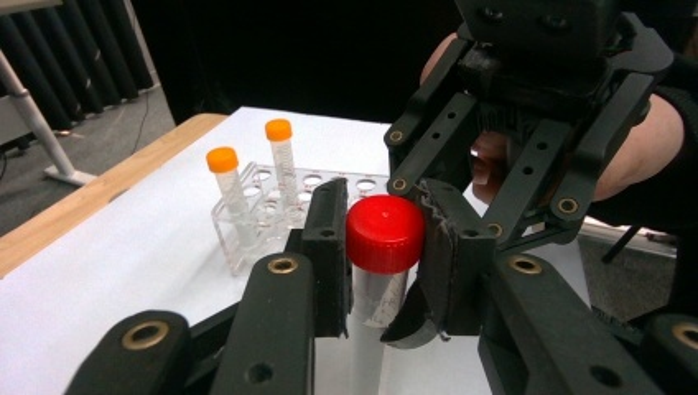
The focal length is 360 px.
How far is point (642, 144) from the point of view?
150 millimetres

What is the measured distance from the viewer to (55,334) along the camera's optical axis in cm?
28.0

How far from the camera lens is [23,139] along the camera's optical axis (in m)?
1.776

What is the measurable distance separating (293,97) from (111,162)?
1.052 meters

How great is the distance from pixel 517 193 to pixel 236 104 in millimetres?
1550

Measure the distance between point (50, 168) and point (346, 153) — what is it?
68.83 inches

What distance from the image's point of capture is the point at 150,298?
0.306 meters

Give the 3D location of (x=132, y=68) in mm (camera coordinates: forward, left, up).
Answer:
(2246, 1370, 823)

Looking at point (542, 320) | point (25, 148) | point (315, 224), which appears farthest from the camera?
point (25, 148)

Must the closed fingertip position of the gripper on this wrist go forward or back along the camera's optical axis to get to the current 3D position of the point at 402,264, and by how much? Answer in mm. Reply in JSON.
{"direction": "back", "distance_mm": 21}

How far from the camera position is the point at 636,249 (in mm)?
1165

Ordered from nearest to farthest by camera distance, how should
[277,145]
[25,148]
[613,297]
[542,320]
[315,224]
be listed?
[542,320] < [315,224] < [277,145] < [613,297] < [25,148]

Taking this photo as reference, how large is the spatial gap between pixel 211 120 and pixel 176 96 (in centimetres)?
96.3

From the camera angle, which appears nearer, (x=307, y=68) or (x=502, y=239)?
(x=502, y=239)

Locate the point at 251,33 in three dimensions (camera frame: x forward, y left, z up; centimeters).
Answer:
(122.0, 33.6, 56.4)

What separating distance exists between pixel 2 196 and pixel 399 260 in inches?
80.30

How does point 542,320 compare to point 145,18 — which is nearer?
point 542,320

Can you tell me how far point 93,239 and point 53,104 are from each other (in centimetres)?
202.5

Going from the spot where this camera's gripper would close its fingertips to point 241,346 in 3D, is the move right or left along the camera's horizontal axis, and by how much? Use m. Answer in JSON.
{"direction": "left", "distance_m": 0.025}

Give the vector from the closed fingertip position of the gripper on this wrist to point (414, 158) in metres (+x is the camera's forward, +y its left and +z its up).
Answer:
(0.024, -0.015, 0.023)

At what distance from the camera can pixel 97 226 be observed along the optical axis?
0.384m

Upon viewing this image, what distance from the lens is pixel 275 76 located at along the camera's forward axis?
1274 millimetres

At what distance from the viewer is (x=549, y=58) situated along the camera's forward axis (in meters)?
0.126

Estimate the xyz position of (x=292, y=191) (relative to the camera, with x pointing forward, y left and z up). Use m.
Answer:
(0.310, 0.049, 0.006)

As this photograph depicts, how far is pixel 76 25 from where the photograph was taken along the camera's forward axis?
1.878m

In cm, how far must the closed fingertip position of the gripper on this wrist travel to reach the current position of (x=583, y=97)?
7.8
